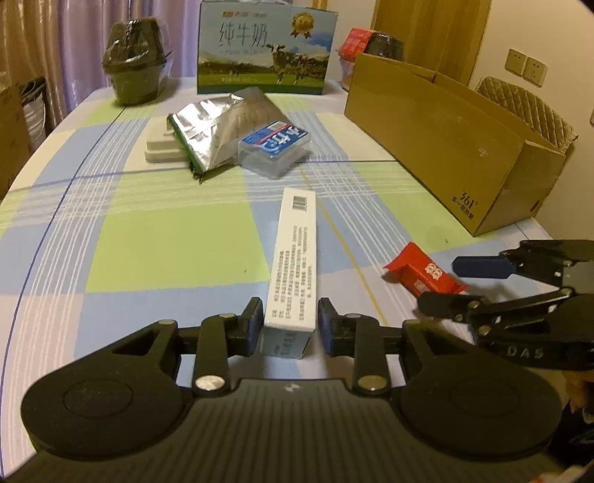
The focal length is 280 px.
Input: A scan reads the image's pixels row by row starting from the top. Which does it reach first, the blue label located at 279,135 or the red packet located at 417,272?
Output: the blue label
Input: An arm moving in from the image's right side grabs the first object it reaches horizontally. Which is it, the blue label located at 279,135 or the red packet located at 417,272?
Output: the red packet
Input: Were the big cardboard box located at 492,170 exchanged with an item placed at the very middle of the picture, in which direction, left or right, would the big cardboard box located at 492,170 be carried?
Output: left
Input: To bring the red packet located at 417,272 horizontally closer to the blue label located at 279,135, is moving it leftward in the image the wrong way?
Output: no
